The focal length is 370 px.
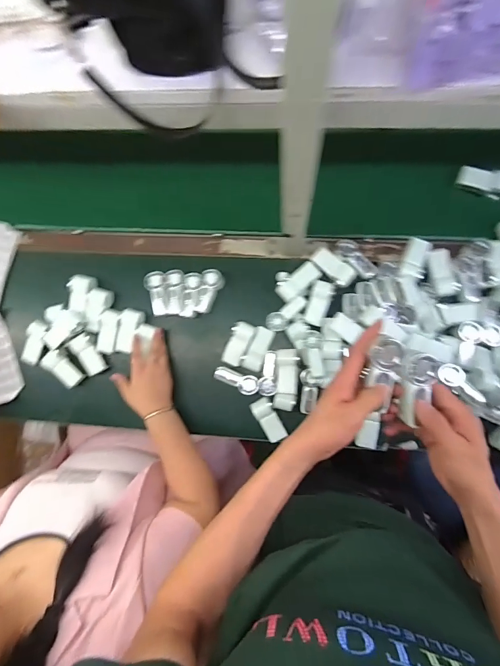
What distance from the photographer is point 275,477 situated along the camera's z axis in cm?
42.7

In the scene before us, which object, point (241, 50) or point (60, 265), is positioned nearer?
point (241, 50)

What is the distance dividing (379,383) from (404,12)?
348mm

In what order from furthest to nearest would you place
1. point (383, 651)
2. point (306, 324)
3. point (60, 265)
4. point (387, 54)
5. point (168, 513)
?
point (60, 265) > point (306, 324) > point (168, 513) > point (387, 54) > point (383, 651)

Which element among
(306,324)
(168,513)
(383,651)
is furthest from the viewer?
(306,324)

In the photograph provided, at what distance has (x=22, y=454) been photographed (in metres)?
1.465

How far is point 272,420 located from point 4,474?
1312mm

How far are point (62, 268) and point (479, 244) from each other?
2.903 feet

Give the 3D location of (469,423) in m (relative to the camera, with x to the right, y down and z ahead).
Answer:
(0.251, 0.104, 0.415)

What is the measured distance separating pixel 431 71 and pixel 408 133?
0.599m

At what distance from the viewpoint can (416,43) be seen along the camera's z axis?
12.86 inches

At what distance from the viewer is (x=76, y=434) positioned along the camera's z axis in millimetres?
1023

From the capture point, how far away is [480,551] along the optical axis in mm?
404

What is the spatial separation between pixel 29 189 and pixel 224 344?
3.914 ft

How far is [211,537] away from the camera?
16.03 inches

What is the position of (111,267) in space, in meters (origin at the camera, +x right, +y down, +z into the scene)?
(-0.316, -0.146, 0.852)

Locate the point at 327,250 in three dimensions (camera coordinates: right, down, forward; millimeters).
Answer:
(162, -170, 775)

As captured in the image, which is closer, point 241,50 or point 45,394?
point 241,50

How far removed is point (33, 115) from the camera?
390 millimetres

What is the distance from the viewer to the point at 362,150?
0.962 metres

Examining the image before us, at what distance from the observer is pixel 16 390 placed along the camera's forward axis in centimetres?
85.0

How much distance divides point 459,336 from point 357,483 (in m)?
0.349

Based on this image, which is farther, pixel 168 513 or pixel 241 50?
pixel 168 513
